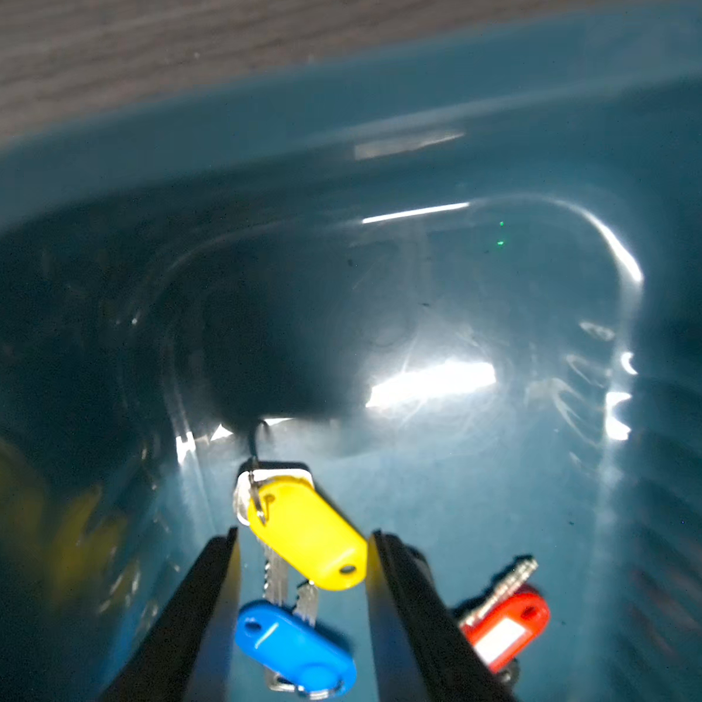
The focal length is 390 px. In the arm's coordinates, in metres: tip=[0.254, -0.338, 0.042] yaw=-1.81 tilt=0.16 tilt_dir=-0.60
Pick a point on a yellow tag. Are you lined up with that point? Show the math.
Yellow tag: at (308, 532)
Where the gripper would land: (290, 503)
Error right in the picture ≈ 0.006 m
Error up in the picture ≈ -0.010 m
Picture right, in the arm's axes = (cos(yaw), sin(yaw)) = (cos(-1.81), sin(-1.81)) = (-0.237, -0.972)
Picture up, in the arm's axes = (-sin(yaw), cos(yaw)) = (0.972, -0.237)
Move = error right × picture right + error up × picture up = 0.006 × (-0.237, -0.972) + (-0.010) × (0.972, -0.237) = (-0.011, -0.003) m
Goal = tip + move = (0.254, -0.338) + (-0.011, -0.003) = (0.243, -0.341) m
Distance to move = √((-0.011)² + (-0.003)²) = 0.011 m
Lined up (within 0.02 m)? 0.011 < 0.02, so yes
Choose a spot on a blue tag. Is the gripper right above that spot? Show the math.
Blue tag: at (292, 641)
Where the gripper would land: (290, 503)
Error right in the picture ≈ 0.000 m
Error up in the picture ≈ -0.057 m
Picture right, in the arm's axes = (cos(yaw), sin(yaw)) = (cos(-1.81), sin(-1.81)) = (-0.237, -0.972)
Picture up, in the arm's axes = (-sin(yaw), cos(yaw)) = (0.972, -0.237)
Move = error right × picture right + error up × picture up = 0.000 × (-0.237, -0.972) + (-0.057) × (0.972, -0.237) = (-0.055, 0.014) m
Goal = tip + move = (0.254, -0.338) + (-0.055, 0.014) = (0.199, -0.324) m
Distance to move = √((-0.055)² + 0.014²) = 0.057 m
Lined up (within 0.02 m)? 0.057 ≥ 0.02, so no
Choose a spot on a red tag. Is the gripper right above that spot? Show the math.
Red tag: at (504, 625)
Where the gripper would land: (290, 503)
Error right in the picture ≈ 0.072 m
Error up in the picture ≈ -0.052 m
Picture right, in the arm's axes = (cos(yaw), sin(yaw)) = (cos(-1.81), sin(-1.81)) = (-0.237, -0.972)
Picture up, in the arm's axes = (-sin(yaw), cos(yaw)) = (0.972, -0.237)
Move = error right × picture right + error up × picture up = 0.072 × (-0.237, -0.972) + (-0.052) × (0.972, -0.237) = (-0.068, -0.058) m
Goal = tip + move = (0.254, -0.338) + (-0.068, -0.058) = (0.186, -0.396) m
Distance to move = √((-0.068)² + (-0.058)²) = 0.089 m
Lined up (within 0.02 m)? 0.089 ≥ 0.02, so no
